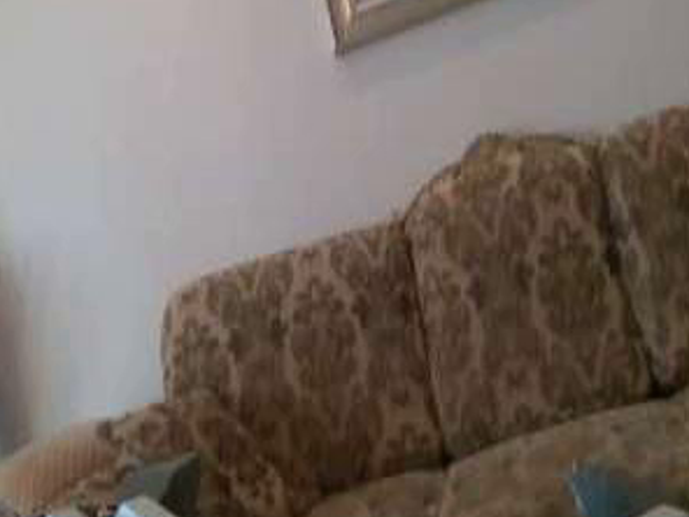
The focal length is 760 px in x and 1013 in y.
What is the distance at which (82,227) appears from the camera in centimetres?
251.6

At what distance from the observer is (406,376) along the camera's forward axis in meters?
2.01

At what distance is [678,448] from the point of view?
1.45 m

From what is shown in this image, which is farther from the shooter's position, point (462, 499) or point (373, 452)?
point (373, 452)

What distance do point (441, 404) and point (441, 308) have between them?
188 millimetres

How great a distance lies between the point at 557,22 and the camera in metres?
2.25

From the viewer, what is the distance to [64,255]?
8.300 ft

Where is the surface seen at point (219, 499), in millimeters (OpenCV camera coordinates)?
(-274, 395, 1672)

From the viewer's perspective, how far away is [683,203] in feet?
6.20

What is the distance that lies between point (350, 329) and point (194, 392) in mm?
460

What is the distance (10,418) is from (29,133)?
2.386 ft

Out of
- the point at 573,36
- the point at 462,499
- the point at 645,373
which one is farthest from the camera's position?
the point at 573,36

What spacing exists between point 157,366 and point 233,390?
1.615 feet

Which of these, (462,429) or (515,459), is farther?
(462,429)

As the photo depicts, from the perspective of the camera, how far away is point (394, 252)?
208.7 centimetres

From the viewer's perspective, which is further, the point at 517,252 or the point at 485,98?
the point at 485,98

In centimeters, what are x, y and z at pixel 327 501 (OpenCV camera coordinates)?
(-4.5, 45.8, 192.5)

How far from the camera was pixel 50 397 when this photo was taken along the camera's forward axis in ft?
8.36

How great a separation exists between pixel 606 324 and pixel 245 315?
3.138 feet

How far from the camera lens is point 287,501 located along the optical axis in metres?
1.84

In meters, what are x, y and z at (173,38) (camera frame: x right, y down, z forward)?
(-0.557, -0.537, 2.447)

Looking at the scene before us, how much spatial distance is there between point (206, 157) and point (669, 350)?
1.43 m

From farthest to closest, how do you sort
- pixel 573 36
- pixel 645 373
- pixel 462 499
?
pixel 573 36
pixel 645 373
pixel 462 499
